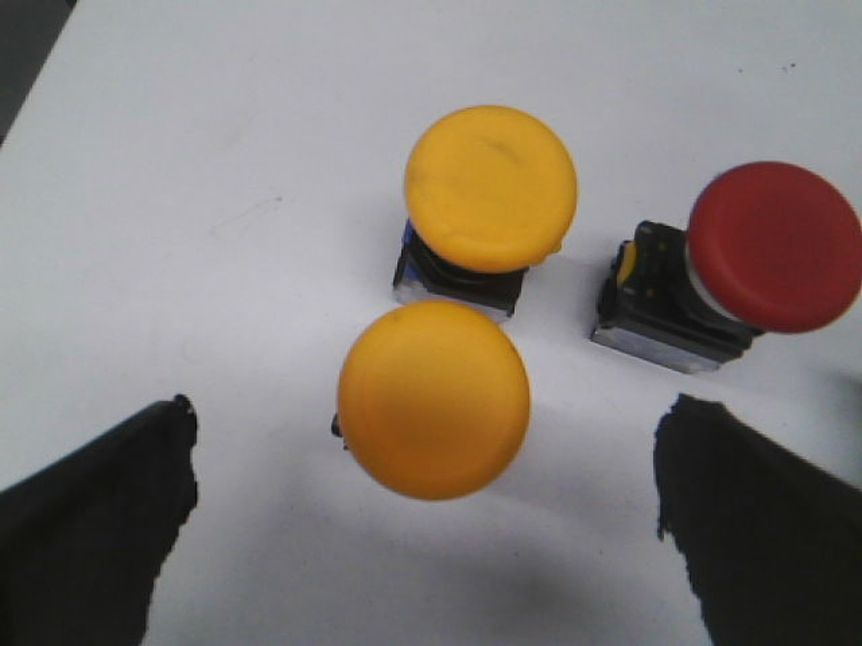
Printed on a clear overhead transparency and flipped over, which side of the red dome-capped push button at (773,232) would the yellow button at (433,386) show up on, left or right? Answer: right
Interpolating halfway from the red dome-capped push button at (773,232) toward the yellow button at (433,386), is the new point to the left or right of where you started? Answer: left
